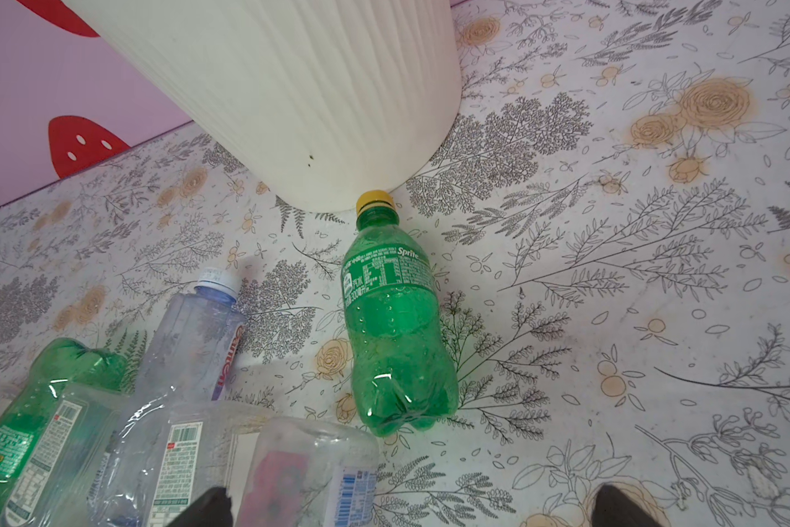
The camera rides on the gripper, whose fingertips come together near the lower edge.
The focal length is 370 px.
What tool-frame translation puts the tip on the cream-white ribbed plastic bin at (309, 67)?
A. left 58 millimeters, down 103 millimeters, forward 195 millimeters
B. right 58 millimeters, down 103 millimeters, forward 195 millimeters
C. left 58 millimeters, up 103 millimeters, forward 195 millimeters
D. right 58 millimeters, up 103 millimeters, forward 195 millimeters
C.
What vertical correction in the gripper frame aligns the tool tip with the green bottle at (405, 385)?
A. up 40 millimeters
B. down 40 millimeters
B.
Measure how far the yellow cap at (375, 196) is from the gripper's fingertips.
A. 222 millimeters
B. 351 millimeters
A.
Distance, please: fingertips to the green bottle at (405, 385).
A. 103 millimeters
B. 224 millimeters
A.
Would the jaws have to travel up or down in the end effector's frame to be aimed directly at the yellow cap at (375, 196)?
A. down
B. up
B.
